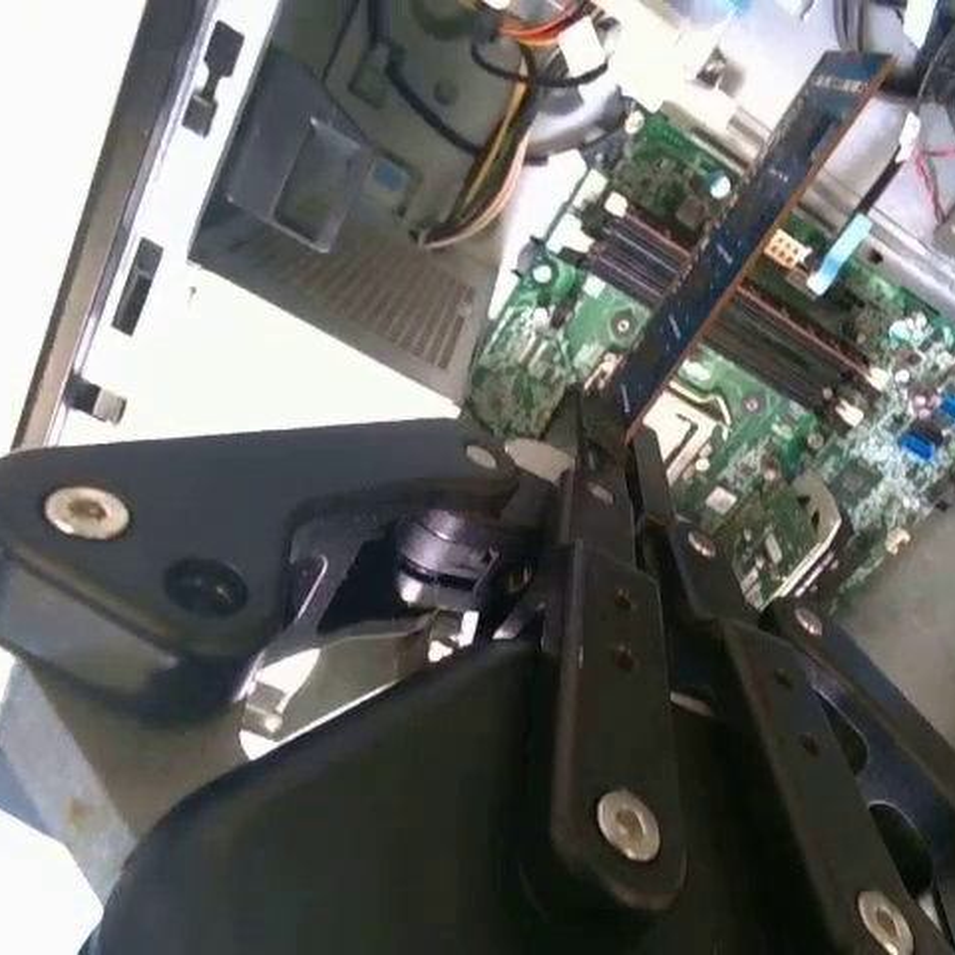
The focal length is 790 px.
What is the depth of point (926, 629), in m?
0.386
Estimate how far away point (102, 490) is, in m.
0.071
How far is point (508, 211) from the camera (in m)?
0.347
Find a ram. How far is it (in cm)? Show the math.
Location: (745, 217)
Edges: (617, 405), (862, 55)
Size in pixels = √((862 − 617)² + (405 − 55)²) = 427 px
Actual size ≈ 7.6 cm
Depth = focal length × actual size / size in pixels = 790 × 7.6 / 427 = 14.1 cm
